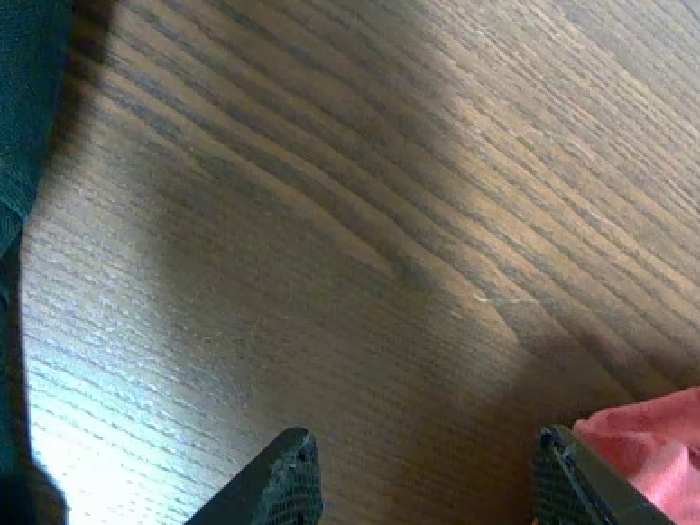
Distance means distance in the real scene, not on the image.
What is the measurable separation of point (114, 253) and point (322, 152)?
3.01 inches

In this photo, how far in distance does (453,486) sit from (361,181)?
0.402ft

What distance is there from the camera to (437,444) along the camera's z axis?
0.224m

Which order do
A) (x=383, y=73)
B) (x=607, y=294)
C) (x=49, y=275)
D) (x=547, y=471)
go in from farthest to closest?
(x=607, y=294) → (x=383, y=73) → (x=49, y=275) → (x=547, y=471)

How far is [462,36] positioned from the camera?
0.778 feet

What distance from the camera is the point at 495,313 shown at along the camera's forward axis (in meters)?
0.235

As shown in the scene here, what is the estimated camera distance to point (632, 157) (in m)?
0.261

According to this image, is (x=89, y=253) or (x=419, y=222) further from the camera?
(x=419, y=222)

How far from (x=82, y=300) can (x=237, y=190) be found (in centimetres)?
5.8

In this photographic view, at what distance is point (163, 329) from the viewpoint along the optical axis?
197 millimetres

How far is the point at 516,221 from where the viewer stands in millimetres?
240

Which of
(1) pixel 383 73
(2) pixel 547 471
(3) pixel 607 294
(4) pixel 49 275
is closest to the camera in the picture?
(2) pixel 547 471

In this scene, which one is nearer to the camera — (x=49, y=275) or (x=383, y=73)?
(x=49, y=275)

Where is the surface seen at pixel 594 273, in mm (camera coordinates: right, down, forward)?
(109, 5, 251)

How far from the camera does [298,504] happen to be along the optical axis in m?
0.087

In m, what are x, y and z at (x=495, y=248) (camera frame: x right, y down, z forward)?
(0.060, -0.006, 0.236)

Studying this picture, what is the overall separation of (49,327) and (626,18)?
0.896 feet

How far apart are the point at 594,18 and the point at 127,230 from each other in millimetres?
221

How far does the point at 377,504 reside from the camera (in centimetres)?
21.6

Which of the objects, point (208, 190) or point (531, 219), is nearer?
point (208, 190)

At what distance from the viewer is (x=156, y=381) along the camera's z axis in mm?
196

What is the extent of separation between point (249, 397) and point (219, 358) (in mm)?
17

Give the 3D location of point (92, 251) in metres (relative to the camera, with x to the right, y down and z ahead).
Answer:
(-0.079, -0.004, 0.193)
